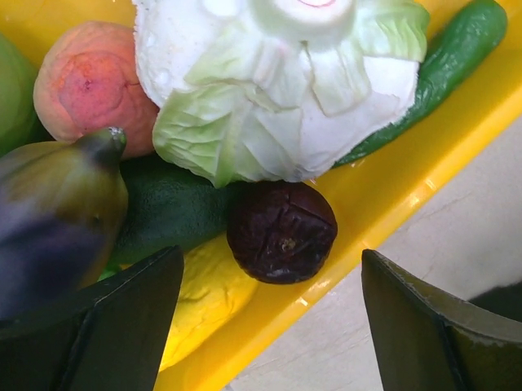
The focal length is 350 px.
How far from the tips of my gripper is the food located at column 90, row 97? Report lengths in mm. No need to be exact. 94
the green cucumber located at column 472, row 34 less than 300 mm from the end effector fingertips Yes
